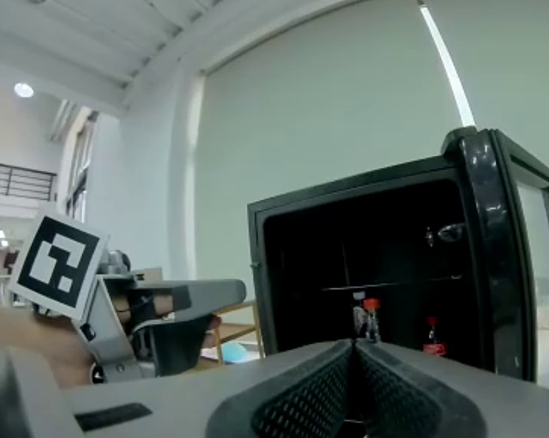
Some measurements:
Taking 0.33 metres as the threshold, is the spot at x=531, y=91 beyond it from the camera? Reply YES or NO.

YES

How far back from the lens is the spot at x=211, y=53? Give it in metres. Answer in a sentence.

The spot at x=211, y=53 sits about 1.73 metres away.

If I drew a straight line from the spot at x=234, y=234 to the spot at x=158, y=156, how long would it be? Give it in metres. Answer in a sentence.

It's about 0.87 metres.

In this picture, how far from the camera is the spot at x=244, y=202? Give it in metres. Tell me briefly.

1.41 metres, roughly.

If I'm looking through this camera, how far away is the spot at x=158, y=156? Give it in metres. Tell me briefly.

1.72 metres, roughly.

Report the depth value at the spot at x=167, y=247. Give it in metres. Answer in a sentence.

Its depth is about 1.51 metres.

